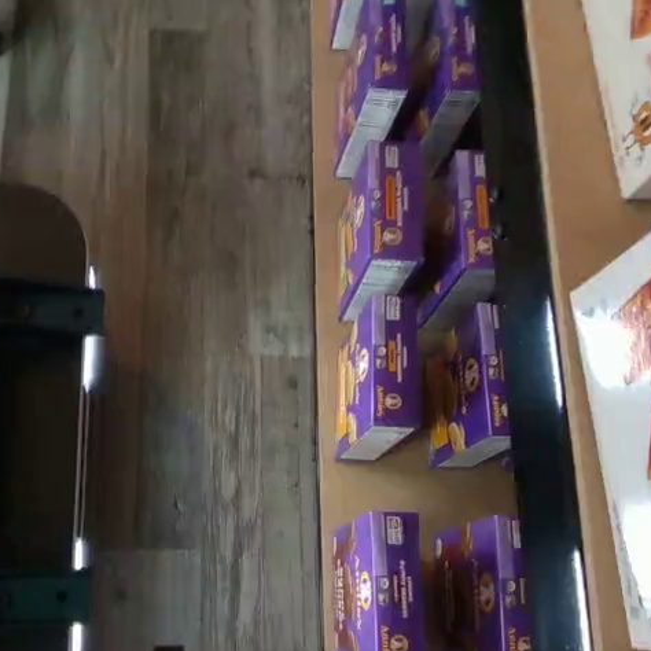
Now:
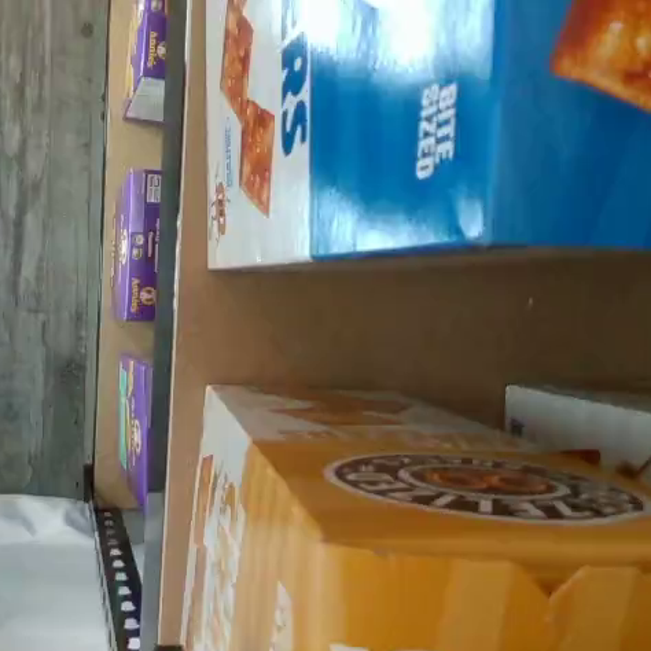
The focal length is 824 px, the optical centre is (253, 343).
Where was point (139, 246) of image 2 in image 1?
[385, 590]
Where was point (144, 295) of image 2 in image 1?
[395, 644]
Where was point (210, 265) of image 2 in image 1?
[640, 650]
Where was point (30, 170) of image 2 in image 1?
[245, 513]
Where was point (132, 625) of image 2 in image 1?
out of view
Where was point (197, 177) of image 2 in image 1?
[605, 558]
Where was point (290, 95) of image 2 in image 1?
out of view
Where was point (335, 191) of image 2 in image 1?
out of view
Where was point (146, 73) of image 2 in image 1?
[377, 422]
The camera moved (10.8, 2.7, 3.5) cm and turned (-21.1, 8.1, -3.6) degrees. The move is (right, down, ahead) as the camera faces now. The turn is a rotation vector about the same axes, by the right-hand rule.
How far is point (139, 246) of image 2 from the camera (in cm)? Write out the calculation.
Same point in image 1: (385, 590)
Lens distortion: small
Without the rotation = (385, 590) rotated by (21.1, -8.1, 3.6) degrees = (258, 282)
Shift in x = 258 - 139 = 119 px
Pixels from centre = 258 - 253 = 5 px
Depth = (focal length · move right - pixels from centre · move ahead) / shift = (824 · 10.8 - 5 · 3.5) / 119 = (8899.2 - 17.5) / 119 = 8881.7 / 119 = 74.6 cm
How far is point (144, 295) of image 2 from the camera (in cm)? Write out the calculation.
Same point in image 1: (395, 644)
Lens distortion: small
Without the rotation = (395, 644) rotated by (21.1, -8.1, 3.6) degrees = (262, 330)
Shift in x = 262 - 144 = 118 px
Pixels from centre = 262 - 253 = 9 px
Depth = (focal length · move right - pixels from centre · move ahead) / shift = (824 · 10.8 - 9 · 3.5) / 118 = (8899.2 - 31.5) / 118 = 8867.7 / 118 = 75.2 cm
